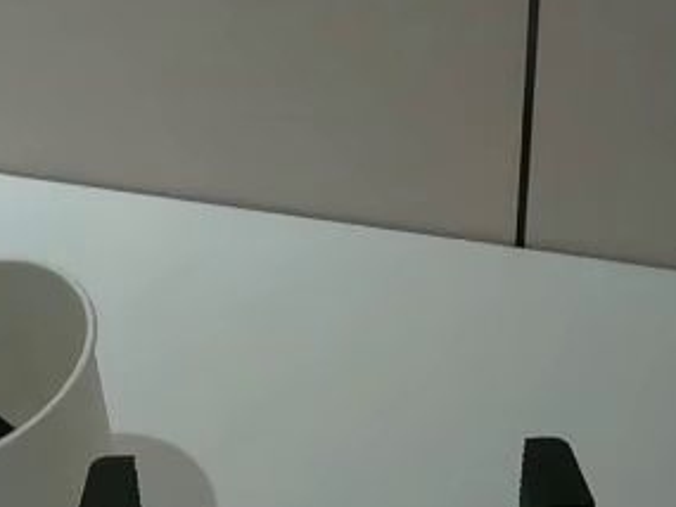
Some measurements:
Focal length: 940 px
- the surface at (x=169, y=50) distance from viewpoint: 45.3 cm
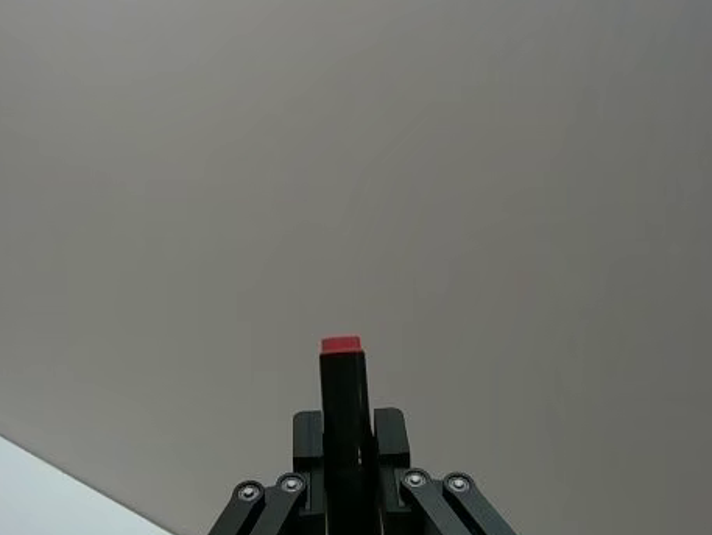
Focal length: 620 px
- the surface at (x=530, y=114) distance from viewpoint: 33.7 cm
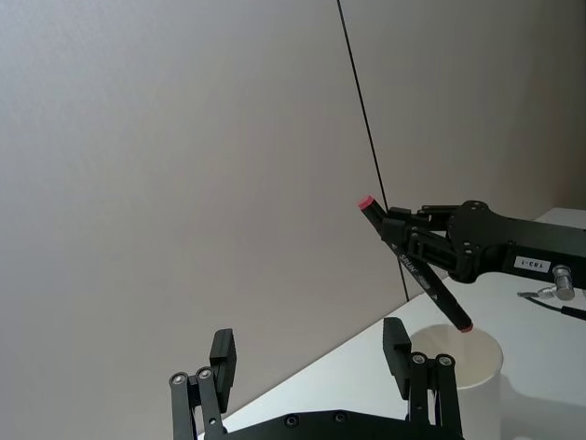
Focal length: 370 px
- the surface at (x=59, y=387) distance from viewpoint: 39.9 cm
